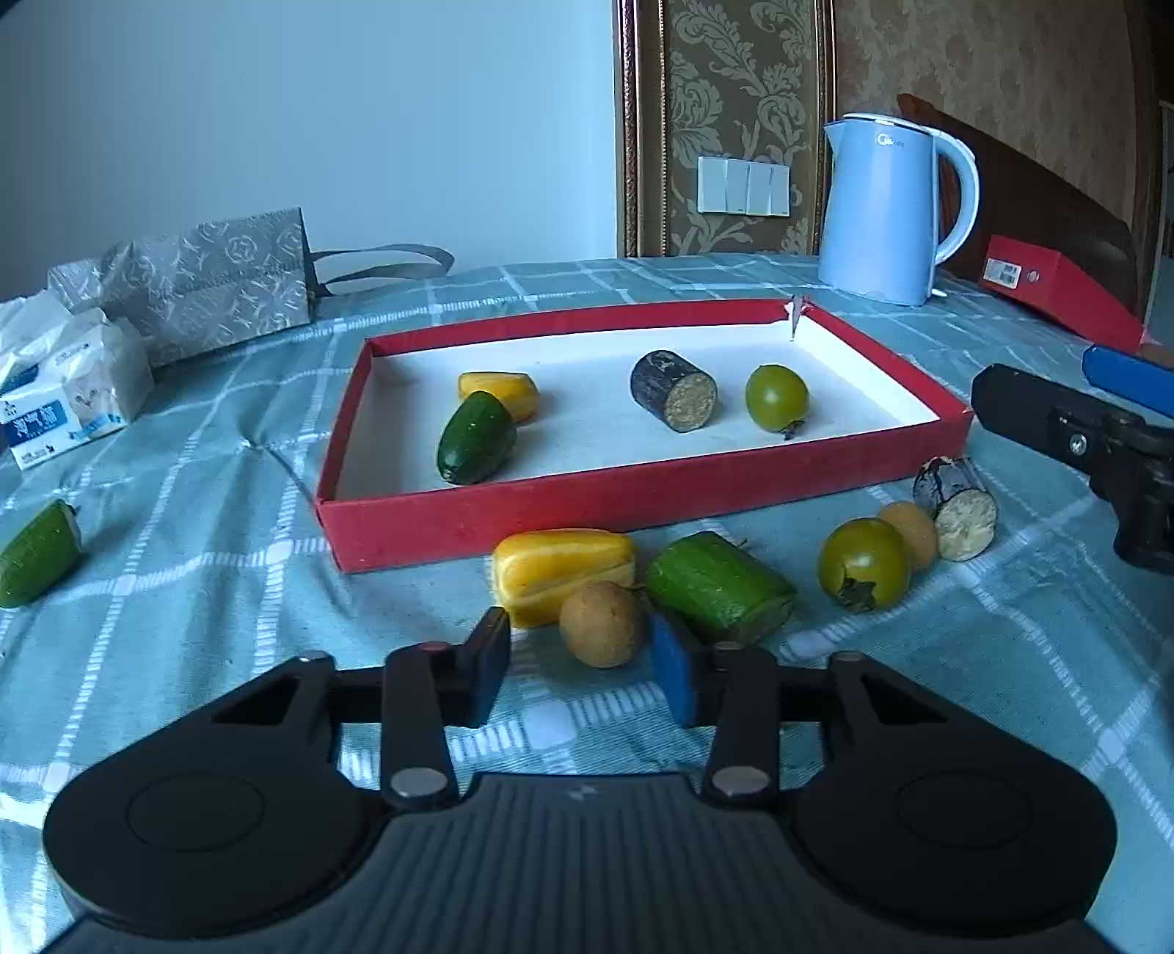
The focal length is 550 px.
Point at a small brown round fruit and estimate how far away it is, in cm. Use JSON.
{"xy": [602, 624], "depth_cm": 15.2}
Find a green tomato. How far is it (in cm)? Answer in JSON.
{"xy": [864, 562], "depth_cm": 16.5}
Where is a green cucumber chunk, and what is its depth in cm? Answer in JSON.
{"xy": [720, 588], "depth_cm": 15.4}
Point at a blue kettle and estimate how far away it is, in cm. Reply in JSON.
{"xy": [888, 213], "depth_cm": 50.8}
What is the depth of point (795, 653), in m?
0.164
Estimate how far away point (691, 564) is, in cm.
16.2
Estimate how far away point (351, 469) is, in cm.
23.3
